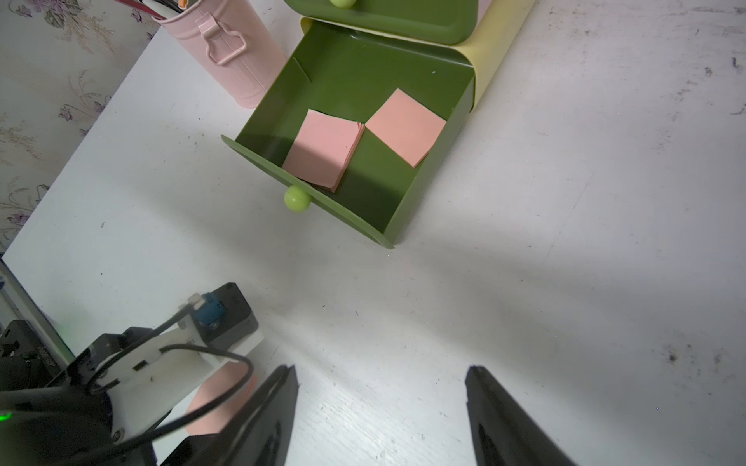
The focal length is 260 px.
To line the gripper up with the round knob at pixel (x=296, y=196), it needs to move 72 millimetres to the left.
For the fingertips to be even with the round knob at pixel (x=296, y=196), the arm must advance 158 millimetres.
